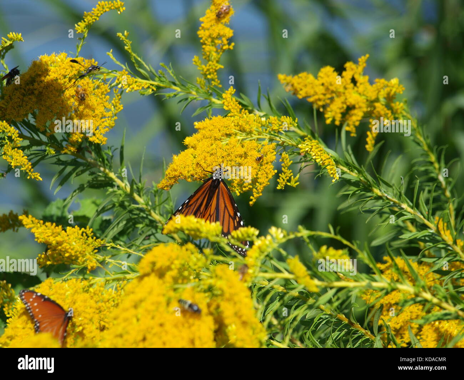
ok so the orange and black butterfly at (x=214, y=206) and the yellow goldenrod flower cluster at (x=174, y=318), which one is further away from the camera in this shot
It would be the orange and black butterfly.
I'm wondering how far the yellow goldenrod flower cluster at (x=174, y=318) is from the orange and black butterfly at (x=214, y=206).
It comes to 11.3 cm.
